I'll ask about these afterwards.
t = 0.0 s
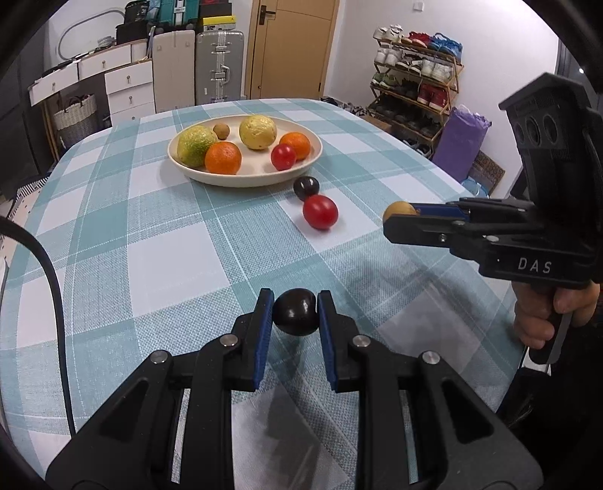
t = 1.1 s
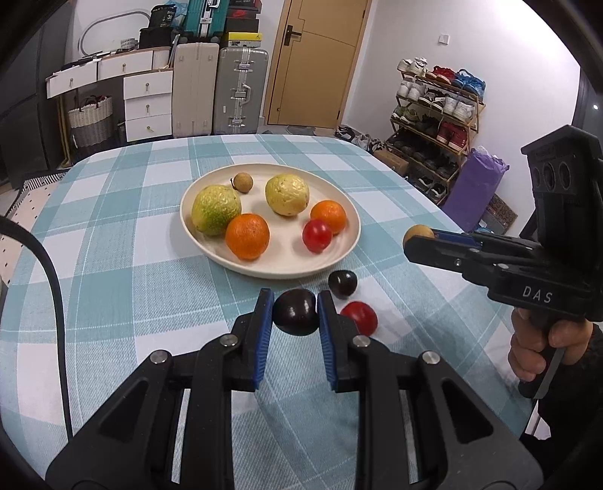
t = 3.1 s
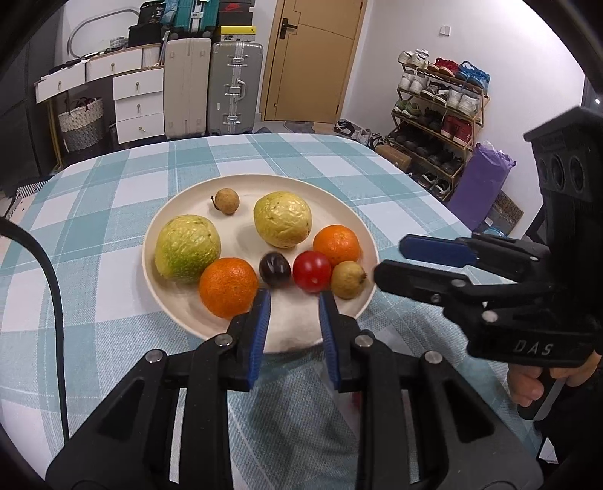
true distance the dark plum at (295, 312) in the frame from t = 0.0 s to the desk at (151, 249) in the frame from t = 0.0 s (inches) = 5.3
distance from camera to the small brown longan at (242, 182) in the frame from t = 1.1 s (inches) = 11.0
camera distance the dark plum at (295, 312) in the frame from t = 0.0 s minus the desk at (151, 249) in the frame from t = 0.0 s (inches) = -2.3
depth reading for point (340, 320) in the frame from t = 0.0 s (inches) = 3.7
